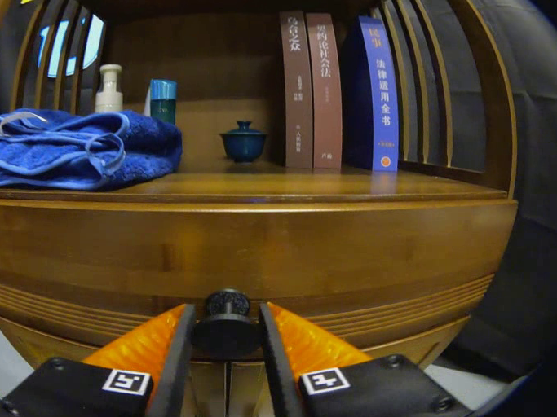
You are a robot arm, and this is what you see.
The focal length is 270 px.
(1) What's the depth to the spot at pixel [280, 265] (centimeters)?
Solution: Approx. 14.5 centimeters.
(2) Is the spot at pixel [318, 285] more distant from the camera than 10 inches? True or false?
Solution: False.
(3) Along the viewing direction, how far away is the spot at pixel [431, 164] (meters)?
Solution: Approx. 0.311 meters.
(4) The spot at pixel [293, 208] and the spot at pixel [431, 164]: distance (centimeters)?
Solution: Approx. 26.8 centimeters.
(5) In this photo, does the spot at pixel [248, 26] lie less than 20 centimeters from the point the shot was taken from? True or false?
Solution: False.
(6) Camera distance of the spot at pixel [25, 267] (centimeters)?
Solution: Approx. 11.8 centimeters.
